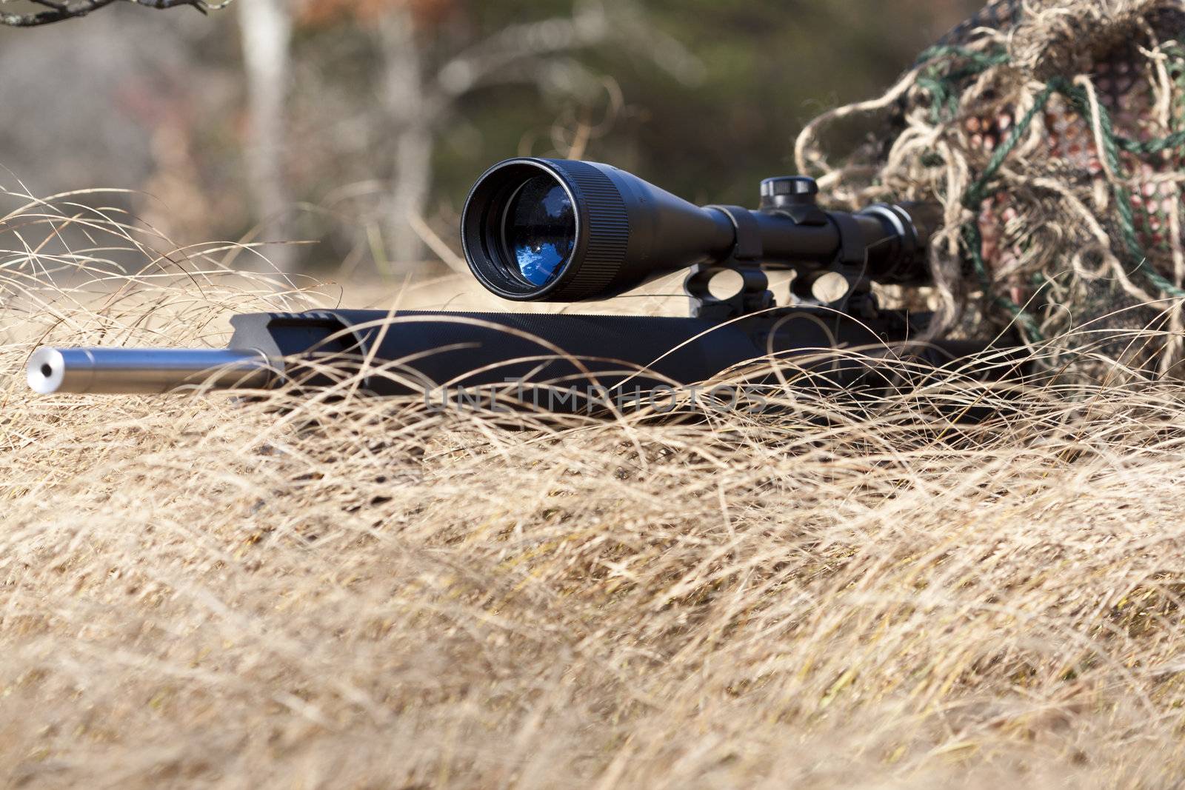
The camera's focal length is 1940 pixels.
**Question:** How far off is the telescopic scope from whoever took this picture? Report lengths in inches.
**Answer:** 35.6

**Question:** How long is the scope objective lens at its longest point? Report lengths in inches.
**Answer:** 2.0

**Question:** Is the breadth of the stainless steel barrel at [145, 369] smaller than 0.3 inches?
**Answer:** no

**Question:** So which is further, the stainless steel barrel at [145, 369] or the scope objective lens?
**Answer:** scope objective lens

